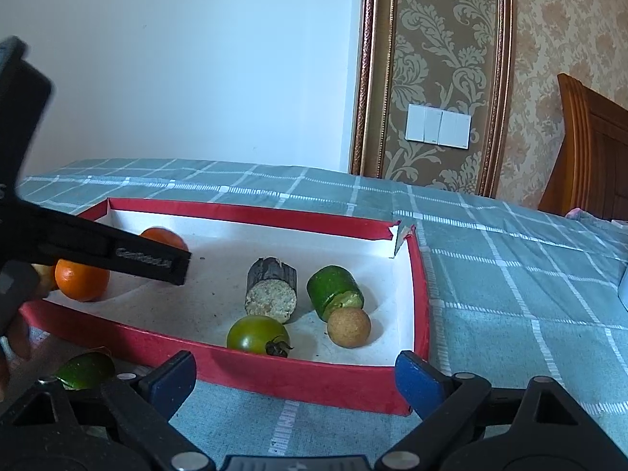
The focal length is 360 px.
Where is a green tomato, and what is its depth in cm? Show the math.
Pixel: (258, 334)
Edges: (228, 332), (289, 338)
Apparent size = √((289 − 228)² + (338 − 332)²) = 61 px
Physical size ≈ 3.3 cm
Depth = focal length × physical size ÷ apparent size = 360 × 3.3 ÷ 61 = 19.5 cm
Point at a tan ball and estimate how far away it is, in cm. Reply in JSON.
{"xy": [349, 327], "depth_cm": 20.8}
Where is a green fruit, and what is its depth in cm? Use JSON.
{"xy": [86, 370], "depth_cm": 15.4}
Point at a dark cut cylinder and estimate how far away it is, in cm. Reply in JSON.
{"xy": [272, 286], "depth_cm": 22.4}
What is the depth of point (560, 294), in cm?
29.1
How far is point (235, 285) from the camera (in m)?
0.273
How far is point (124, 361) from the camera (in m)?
0.191
